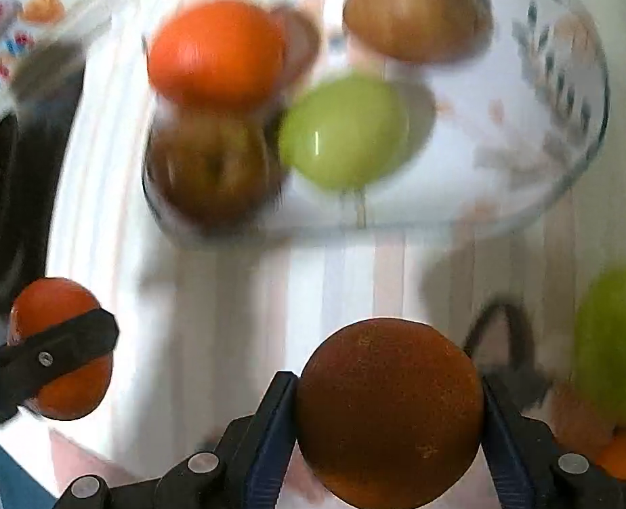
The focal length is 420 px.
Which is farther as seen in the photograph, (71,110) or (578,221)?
(71,110)

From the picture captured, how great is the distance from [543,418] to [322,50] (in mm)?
236

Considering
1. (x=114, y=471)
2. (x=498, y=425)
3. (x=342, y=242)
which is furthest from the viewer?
(x=114, y=471)

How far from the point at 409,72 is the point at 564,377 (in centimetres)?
17.1

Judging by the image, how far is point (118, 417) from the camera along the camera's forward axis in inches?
11.49

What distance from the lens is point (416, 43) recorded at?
0.167 meters

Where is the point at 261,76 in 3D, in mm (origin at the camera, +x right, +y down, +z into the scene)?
(-31, -97, 213)

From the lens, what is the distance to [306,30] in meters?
0.241

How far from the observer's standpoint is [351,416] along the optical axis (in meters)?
0.090

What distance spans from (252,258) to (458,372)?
169 mm

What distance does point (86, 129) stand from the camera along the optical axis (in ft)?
1.266

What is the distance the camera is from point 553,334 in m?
0.159

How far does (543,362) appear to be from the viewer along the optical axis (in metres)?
0.158

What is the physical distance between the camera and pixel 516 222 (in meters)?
0.175

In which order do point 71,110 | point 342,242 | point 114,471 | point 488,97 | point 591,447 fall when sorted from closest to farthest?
point 591,447
point 488,97
point 342,242
point 114,471
point 71,110

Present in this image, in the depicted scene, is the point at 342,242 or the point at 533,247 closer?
the point at 533,247

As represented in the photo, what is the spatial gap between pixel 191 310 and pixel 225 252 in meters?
0.045

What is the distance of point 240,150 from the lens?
0.202 m

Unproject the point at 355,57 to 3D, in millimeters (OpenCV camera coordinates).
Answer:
(21, -115, 223)

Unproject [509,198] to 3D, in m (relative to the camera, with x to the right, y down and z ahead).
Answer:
(0.079, -0.024, 0.157)

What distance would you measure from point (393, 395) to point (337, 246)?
13.5 centimetres

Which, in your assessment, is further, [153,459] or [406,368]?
[153,459]

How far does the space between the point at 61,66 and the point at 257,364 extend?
0.539 meters
